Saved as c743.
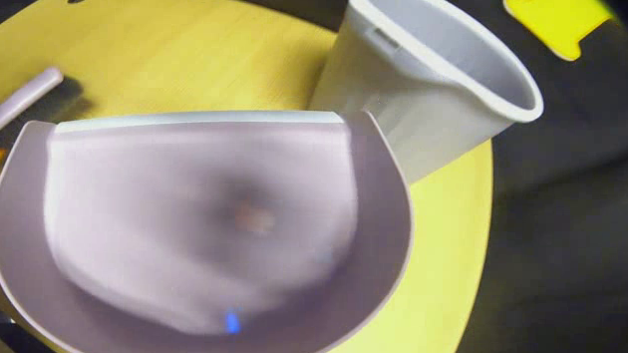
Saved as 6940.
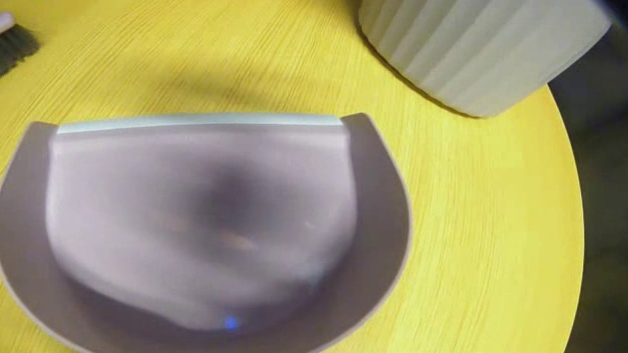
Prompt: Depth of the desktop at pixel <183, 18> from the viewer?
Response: 23.4 cm

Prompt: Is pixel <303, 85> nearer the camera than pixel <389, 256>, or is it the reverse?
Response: pixel <389, 256>

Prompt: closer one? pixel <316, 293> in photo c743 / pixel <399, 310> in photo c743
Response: pixel <316, 293> in photo c743

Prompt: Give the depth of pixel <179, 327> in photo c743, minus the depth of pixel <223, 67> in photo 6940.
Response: -8.6 cm

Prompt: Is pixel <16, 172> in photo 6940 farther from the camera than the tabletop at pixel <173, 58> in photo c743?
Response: no

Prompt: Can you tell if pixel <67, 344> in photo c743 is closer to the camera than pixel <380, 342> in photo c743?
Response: yes

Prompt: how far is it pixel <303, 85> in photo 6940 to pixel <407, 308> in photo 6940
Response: 18.1 cm

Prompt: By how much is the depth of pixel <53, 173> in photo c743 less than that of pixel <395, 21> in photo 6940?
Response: 9.1 cm

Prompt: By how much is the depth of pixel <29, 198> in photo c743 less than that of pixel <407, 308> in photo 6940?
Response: 5.8 cm

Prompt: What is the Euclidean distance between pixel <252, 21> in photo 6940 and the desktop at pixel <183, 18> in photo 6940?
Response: 6.0 cm

